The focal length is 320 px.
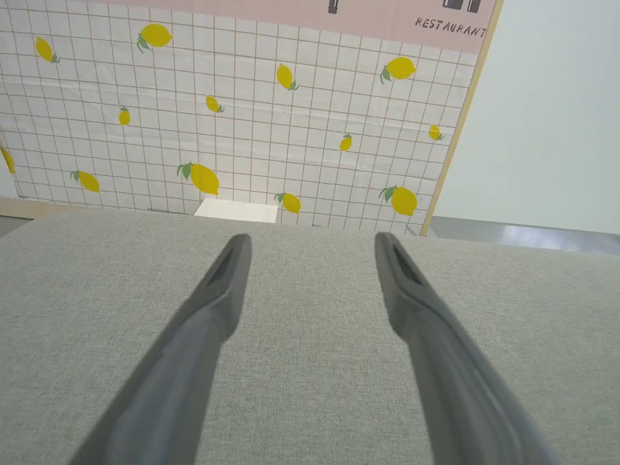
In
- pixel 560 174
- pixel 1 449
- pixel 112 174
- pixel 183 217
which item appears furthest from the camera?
pixel 560 174

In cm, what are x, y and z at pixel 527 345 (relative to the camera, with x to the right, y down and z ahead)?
(19.2, 10.0, 28.6)

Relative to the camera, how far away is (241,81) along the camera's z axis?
776 mm

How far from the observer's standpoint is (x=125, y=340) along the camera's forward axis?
0.242 meters

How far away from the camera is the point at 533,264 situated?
420 mm

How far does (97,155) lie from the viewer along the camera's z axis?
86.2 cm

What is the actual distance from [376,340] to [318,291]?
7.3 cm

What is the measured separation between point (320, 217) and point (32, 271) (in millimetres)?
750

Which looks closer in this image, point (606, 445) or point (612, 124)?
point (606, 445)

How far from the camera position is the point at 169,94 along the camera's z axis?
30.87 inches

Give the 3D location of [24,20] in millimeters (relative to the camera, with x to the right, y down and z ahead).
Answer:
(-675, -500, 677)

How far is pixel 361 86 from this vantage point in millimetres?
791

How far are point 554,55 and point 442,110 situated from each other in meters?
0.408

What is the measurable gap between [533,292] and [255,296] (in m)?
0.308

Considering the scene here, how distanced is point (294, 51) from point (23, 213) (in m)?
0.970

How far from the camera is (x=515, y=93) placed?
3.100ft

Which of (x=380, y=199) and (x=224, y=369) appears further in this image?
(x=380, y=199)

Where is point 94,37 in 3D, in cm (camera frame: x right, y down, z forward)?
(-51.4, -46.7, 70.7)

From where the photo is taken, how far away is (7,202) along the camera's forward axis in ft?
3.056

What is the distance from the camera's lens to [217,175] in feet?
2.961

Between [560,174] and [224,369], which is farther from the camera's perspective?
[560,174]

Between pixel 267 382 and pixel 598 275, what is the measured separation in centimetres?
45.3

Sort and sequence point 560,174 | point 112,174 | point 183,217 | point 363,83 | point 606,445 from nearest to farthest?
1. point 606,445
2. point 183,217
3. point 363,83
4. point 112,174
5. point 560,174
